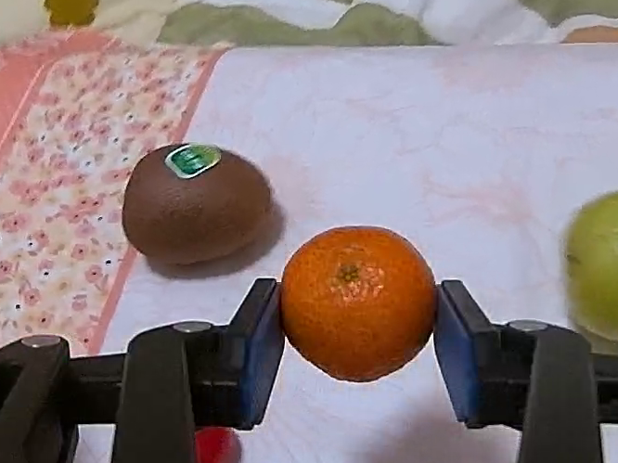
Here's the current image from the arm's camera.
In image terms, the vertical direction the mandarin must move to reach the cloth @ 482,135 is up.
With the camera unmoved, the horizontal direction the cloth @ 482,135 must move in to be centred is left.
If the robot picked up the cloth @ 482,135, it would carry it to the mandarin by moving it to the left in the frame.
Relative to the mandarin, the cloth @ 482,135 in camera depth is farther.
